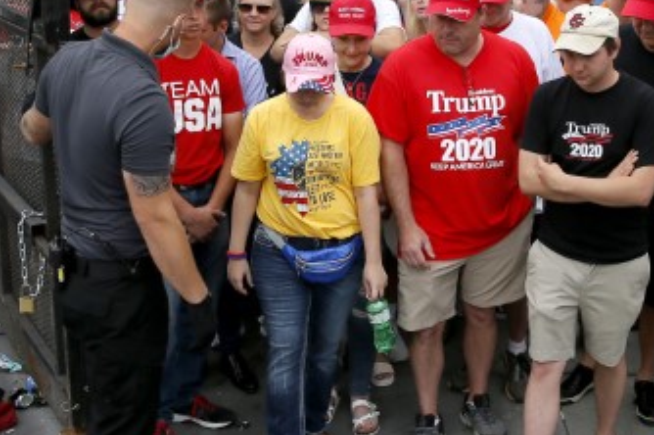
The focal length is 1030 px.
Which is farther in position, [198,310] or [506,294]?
[506,294]

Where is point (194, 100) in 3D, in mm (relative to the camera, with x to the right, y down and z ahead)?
(-603, -540, 4759)

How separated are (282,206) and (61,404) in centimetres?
124

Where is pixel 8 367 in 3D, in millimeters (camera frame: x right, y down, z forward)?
(-1661, 774, 5663)

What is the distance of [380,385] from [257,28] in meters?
2.02

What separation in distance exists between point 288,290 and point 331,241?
11.0 inches

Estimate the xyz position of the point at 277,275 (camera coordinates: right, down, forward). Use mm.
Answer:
(-204, 237, 4387)

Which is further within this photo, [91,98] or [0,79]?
[0,79]

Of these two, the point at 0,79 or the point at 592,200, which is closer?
the point at 592,200

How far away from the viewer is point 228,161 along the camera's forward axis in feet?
15.8

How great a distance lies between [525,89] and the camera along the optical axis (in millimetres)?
4573

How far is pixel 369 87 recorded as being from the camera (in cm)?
523

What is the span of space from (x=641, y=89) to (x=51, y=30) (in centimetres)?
234

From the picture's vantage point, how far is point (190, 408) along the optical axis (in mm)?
5139

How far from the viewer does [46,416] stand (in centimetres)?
517

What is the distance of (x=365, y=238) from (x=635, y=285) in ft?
3.79

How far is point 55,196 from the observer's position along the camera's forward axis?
4.21 m

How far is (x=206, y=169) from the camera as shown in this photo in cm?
487

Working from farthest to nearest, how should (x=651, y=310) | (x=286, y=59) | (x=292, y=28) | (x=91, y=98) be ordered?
(x=292, y=28) → (x=651, y=310) → (x=286, y=59) → (x=91, y=98)

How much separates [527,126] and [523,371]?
1.67m

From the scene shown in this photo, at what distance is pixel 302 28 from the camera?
5938 mm

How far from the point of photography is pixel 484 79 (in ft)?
14.7

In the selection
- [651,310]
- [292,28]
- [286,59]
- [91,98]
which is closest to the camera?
[91,98]
